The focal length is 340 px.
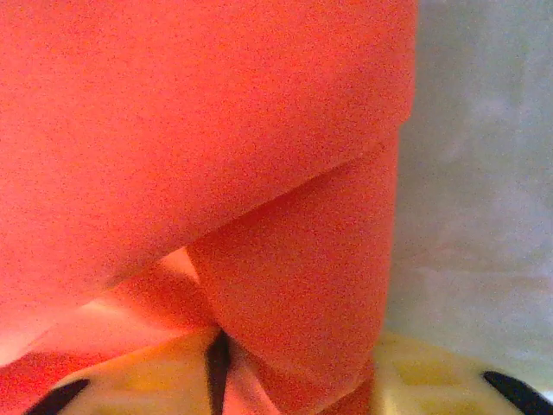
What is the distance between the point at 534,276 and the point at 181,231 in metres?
0.076

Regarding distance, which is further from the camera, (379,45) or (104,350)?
(104,350)

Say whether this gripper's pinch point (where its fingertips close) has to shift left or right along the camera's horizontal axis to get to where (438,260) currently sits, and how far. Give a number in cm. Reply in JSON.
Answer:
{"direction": "right", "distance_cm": 3.5}

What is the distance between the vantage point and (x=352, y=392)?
0.076 meters

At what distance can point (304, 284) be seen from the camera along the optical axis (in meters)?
0.070

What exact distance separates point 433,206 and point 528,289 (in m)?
0.028

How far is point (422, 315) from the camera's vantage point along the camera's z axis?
3.30 inches

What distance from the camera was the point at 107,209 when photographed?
6.4 centimetres

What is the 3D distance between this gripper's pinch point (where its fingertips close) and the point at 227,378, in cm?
1.9

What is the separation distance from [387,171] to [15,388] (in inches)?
4.58

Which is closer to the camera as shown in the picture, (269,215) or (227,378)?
(269,215)

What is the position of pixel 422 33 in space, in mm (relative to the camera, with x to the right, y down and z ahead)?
(26, -32, 61)

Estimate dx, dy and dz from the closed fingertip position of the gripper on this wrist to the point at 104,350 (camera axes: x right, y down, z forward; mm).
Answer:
(-51, 4, 2)

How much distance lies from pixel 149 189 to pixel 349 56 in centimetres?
4.4

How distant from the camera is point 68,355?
0.312 feet

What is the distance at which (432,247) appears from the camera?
7.6 centimetres

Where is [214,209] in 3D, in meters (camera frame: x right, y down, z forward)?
(-0.012, 0.000, 0.065)

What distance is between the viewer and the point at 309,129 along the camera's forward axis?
0.061 metres

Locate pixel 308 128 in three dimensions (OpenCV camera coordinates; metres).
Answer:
(0.005, -0.014, 0.061)

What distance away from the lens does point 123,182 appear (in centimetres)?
6.3

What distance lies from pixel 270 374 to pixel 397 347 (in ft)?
0.100

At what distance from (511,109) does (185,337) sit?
8.6 cm

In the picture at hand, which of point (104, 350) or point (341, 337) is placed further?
point (104, 350)

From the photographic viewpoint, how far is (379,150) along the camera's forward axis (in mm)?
67
